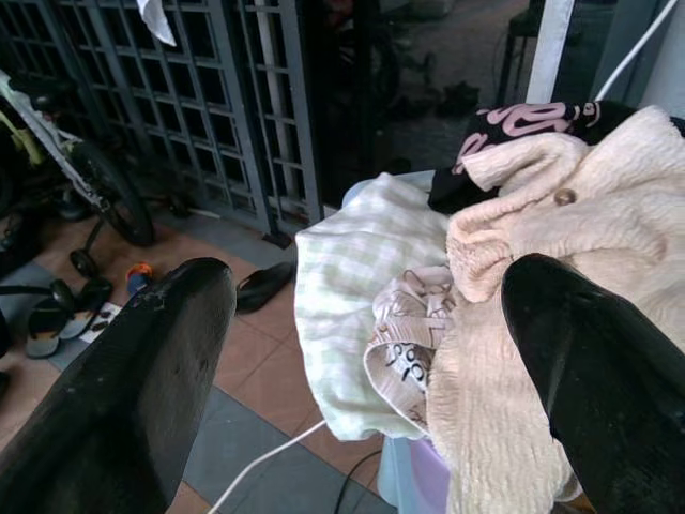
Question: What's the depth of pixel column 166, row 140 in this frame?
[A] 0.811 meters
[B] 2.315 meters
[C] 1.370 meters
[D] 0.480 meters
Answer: [C] 1.370 meters

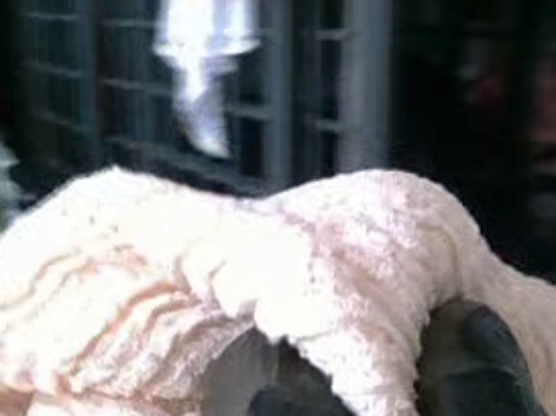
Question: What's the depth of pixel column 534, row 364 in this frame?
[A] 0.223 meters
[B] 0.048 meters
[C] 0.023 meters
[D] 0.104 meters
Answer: [D] 0.104 meters

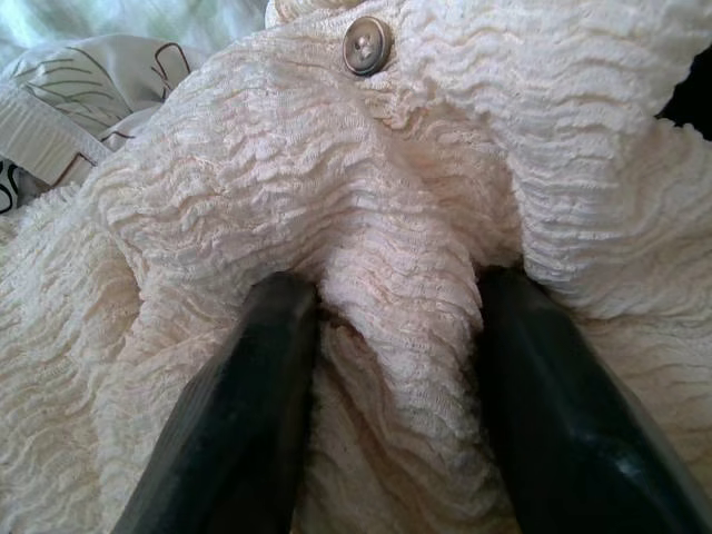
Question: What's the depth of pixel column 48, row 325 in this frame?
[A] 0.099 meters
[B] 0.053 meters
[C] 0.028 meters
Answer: [A] 0.099 meters

